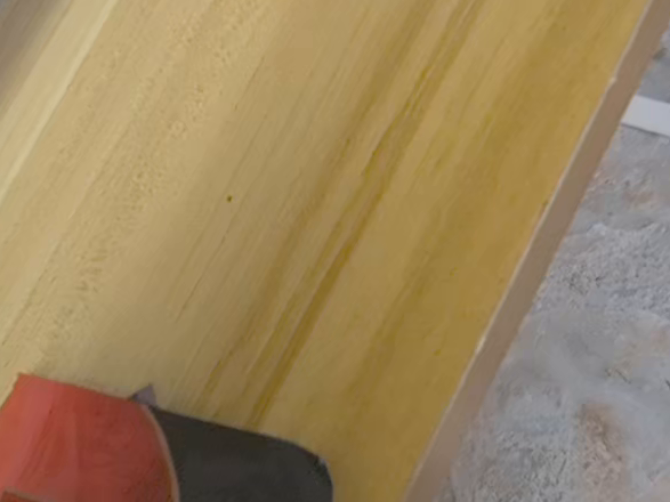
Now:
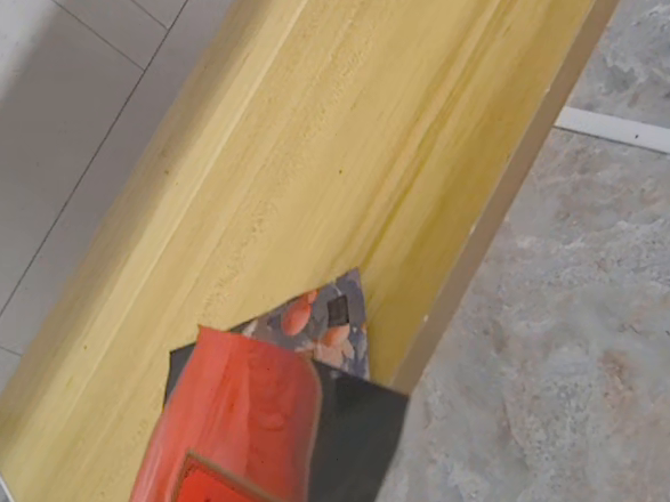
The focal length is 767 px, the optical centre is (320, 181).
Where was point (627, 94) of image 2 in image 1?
hidden
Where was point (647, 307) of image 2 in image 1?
[639, 346]
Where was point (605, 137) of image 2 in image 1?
hidden
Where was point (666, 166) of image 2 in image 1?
[658, 152]
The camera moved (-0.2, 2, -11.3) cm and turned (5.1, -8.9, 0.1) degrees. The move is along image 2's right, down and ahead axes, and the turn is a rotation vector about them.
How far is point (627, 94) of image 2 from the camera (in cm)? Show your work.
Match in image 1: hidden, so can't triangulate
Estimated depth ~ 39.9 cm
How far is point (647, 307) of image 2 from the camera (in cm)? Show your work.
Match in image 1: (639, 346)
Lens distortion: small, but non-square pixels can throw off triangulation
Estimated depth ~ 34.5 cm
